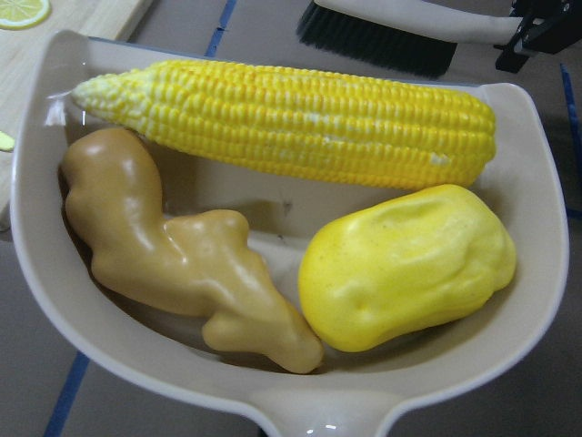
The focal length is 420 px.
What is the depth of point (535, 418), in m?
0.306
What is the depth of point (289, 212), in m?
0.213
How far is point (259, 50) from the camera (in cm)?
44.2
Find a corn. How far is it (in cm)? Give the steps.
Pixel: (279, 120)
Edges: (72, 94), (495, 147)
Apparent span = √((495 - 72)² + (147 - 94)²) = 426 px
Real span ≈ 18.3 cm
Distance from the camera = focal length · real span / apparent span = 420 · 18.3 / 426 = 18.0 cm
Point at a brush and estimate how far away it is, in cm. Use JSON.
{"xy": [423, 26], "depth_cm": 37.3}
